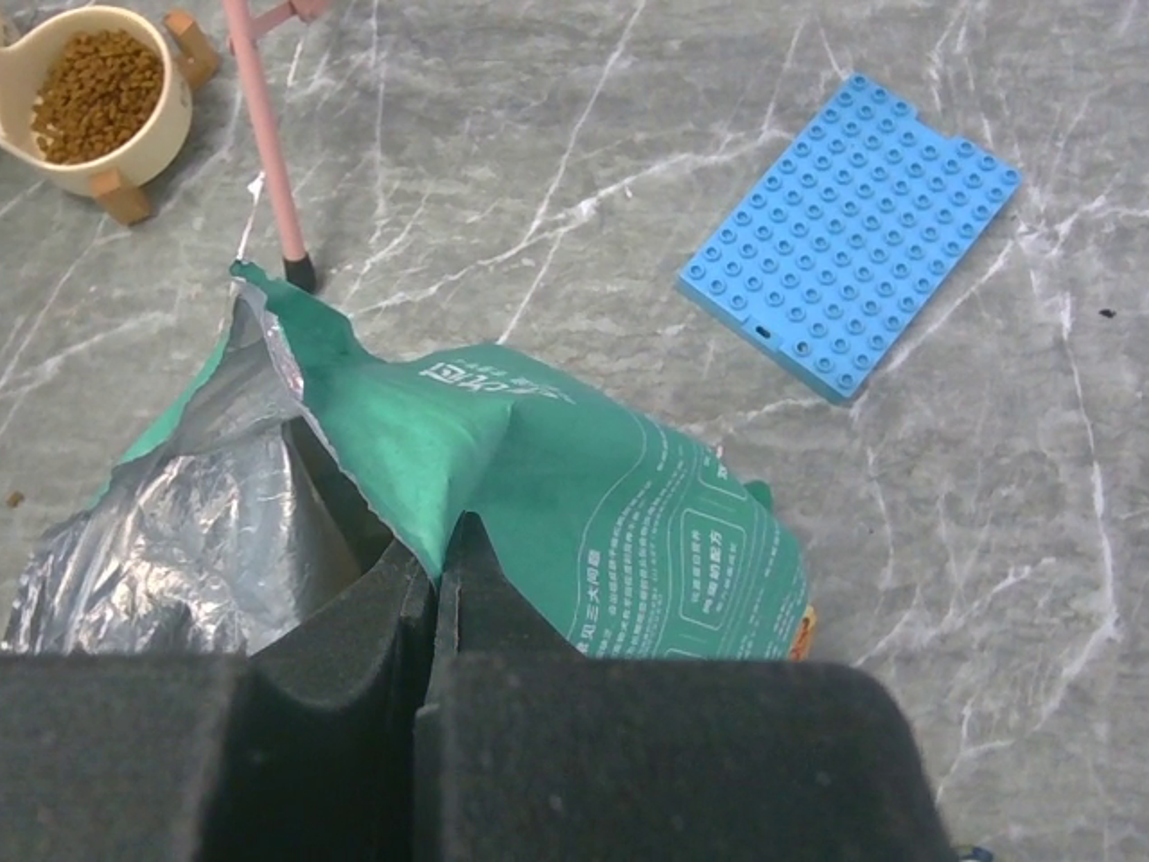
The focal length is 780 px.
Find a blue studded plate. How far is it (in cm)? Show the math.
Pixel: (828, 259)
Opposite edges: (770, 168), (931, 294)
Size in pixels = √((931 - 770)² + (294 - 168)²) = 204 px
Actual size ≈ 12.7 cm
Distance = focal length · actual size / size in pixels = 780 · 12.7 / 204 = 48.6 cm
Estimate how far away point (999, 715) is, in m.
0.43
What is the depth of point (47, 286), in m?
0.55
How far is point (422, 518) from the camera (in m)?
0.12
